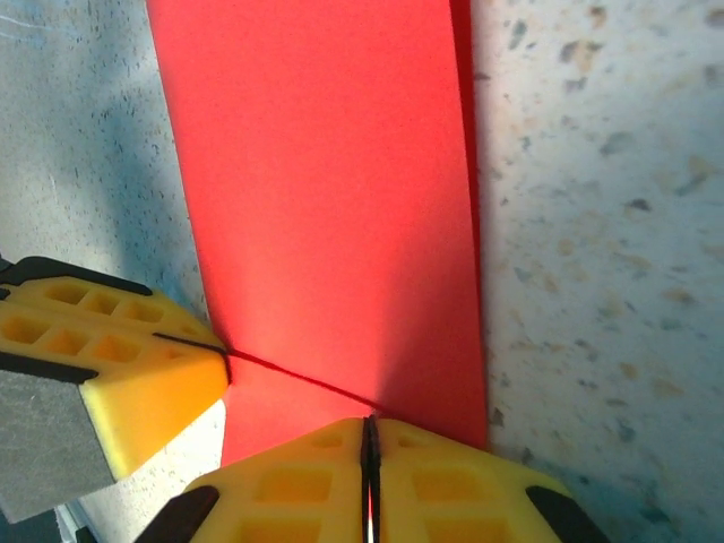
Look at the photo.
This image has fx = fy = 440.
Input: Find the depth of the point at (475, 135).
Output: 2.7 in
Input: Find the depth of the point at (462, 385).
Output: 3.0 in
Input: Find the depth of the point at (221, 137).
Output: 4.6 in
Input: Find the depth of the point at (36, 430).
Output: 4.3 in
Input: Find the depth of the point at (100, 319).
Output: 5.1 in
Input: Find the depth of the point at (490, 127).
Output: 2.6 in
